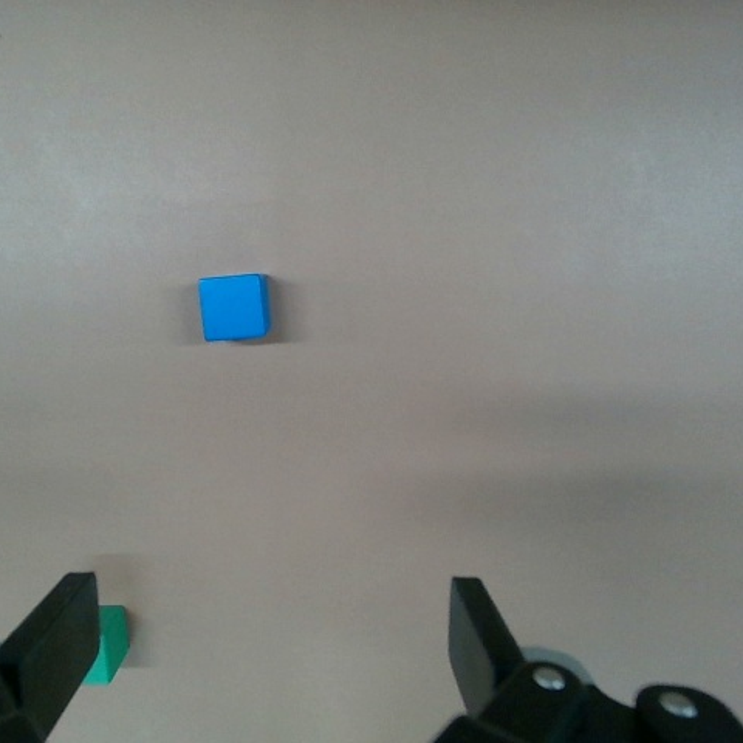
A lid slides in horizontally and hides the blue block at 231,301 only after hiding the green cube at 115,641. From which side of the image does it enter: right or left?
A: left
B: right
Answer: A: left
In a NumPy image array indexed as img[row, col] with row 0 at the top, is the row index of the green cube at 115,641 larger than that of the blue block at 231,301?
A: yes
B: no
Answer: A: yes
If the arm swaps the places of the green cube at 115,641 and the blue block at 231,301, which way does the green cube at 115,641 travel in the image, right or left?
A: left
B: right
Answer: B: right
